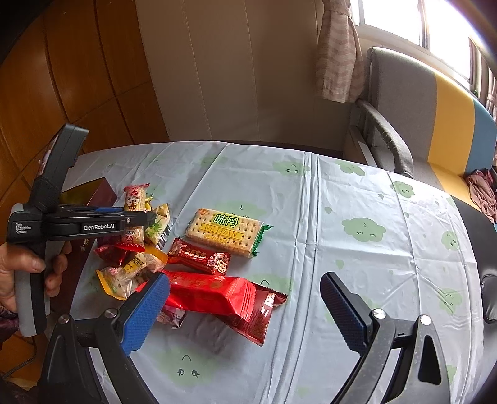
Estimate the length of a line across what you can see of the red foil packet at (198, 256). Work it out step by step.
Real size: about 2.5 cm
Endpoints: (195, 268), (201, 247)
Size in pixels = sqrt((201 - 195)^2 + (268 - 247)^2) = 22 px
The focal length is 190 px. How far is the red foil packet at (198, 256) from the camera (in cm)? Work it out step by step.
Depth = focal length * real size / size in pixels = 190 * 2.5 / 22 = 21.6 cm
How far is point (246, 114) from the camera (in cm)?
117.6
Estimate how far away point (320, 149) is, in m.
1.195
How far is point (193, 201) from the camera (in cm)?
29.5
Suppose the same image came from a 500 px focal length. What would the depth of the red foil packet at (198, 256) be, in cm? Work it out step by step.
Depth = focal length * real size / size in pixels = 500 * 2.5 / 22 = 56.8 cm
